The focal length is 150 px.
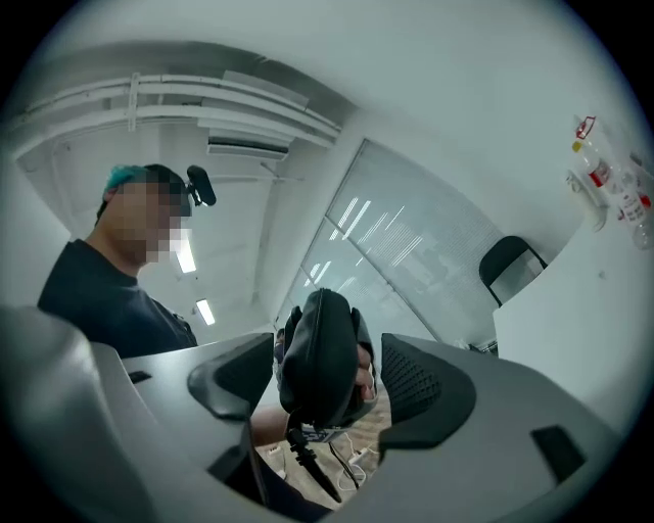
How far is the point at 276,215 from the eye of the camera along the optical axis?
9.760ft

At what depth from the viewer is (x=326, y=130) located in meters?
1.482

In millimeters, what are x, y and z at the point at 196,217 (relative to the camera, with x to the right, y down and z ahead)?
(-1969, -658, 1958)

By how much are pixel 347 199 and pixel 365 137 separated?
2.423 ft

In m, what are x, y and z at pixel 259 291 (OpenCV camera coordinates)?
(-2.028, 1.003, 4.573)

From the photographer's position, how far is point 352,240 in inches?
74.41

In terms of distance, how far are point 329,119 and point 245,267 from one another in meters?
3.357

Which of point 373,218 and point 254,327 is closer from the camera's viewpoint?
point 373,218

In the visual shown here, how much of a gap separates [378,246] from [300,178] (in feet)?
5.246

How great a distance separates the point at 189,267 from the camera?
5.768ft

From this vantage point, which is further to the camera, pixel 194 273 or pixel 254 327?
pixel 254 327

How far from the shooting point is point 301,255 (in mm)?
2673

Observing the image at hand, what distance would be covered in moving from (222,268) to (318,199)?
8.303 feet

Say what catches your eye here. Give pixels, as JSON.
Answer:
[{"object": "case", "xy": [319, 358]}]

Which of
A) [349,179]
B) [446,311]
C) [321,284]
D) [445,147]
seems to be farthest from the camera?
[321,284]

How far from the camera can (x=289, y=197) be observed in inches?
100.78

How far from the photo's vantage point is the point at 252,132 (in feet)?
3.823

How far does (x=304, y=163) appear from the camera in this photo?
2.129m
